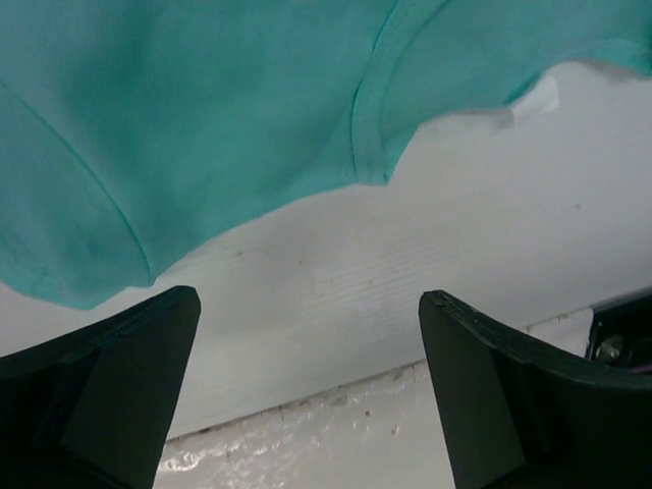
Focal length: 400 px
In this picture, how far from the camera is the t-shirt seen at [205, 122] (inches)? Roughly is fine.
Estimated at 6in.
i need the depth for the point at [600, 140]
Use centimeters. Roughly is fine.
25cm from the camera.
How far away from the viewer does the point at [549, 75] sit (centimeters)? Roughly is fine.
Its depth is about 19cm.
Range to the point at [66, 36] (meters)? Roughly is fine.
Somewhere near 0.12m.
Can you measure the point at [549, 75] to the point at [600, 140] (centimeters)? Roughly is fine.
~9cm
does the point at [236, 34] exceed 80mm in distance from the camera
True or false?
true
